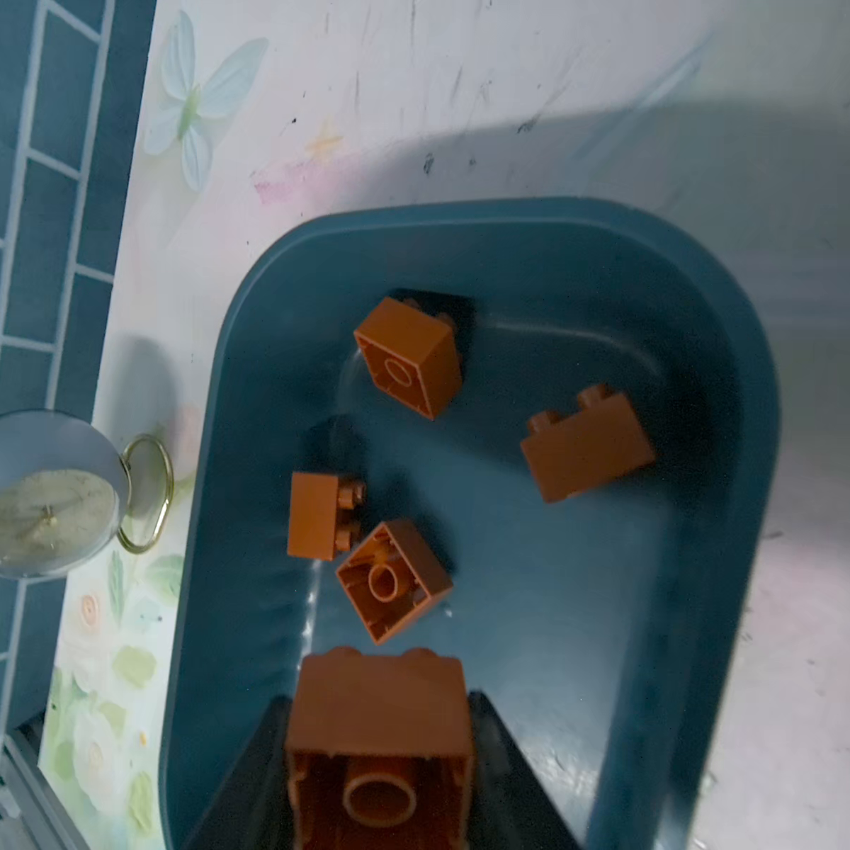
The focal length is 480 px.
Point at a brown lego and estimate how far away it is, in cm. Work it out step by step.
Position in the image: (368, 766)
Opposite edges: (285, 748), (473, 748)
Size in the image = 473 - 285 = 188 px
Physical size ≈ 2.9 cm
Distance from the camera = focal length × physical size / size in the image = 480 × 2.9 / 188 = 7.4 cm
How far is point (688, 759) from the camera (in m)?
0.10
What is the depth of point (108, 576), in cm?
34.0
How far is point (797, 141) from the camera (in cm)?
13.8
